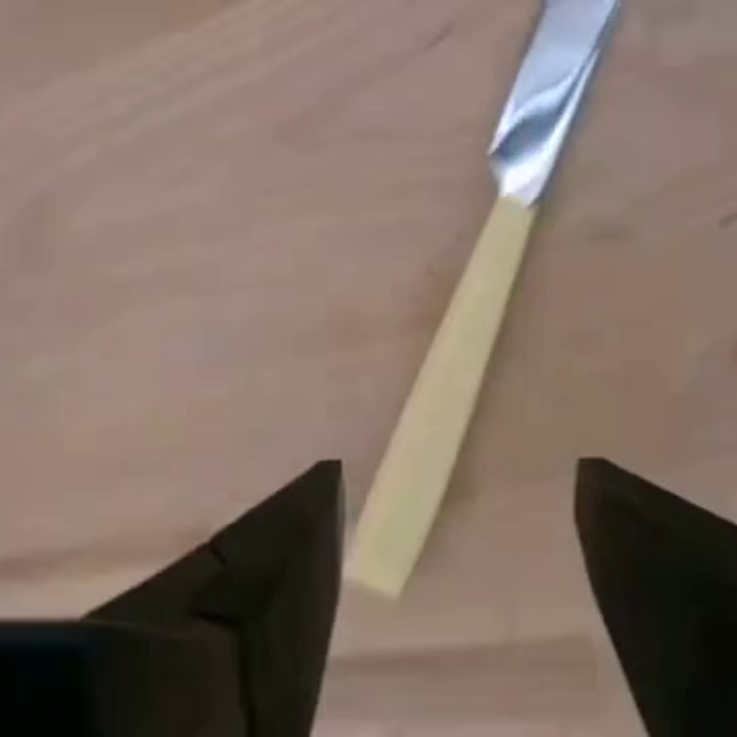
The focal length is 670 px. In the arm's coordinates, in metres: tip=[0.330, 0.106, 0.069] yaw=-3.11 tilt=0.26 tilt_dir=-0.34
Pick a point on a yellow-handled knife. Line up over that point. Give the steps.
Yellow-handled knife: pixel (447, 389)
Spot straight below the gripper: (501, 369)
Error right in the image ≈ -0.013 m
Error up in the image ≈ -0.004 m
Image right, in the arm's axes = (cos(yaw), sin(yaw)) = (cos(-3.11), sin(-3.11)) = (-1.000, -0.032)
Image up, in the arm's axes = (-sin(yaw), cos(yaw)) = (0.032, -1.000)
Move = error right · image right + error up · image up = -0.013 · (-1.000, -0.032) + (-0.004) · (0.032, -1.000) = (0.013, 0.004) m
New position = tip + move = (0.330, 0.106) + (0.013, 0.004) = (0.343, 0.110) m
Distance to move = √(0.013² + 0.004²) = 0.014 m
Lined up to begin with (within 0.02 m)? 0.014 < 0.02, so yes
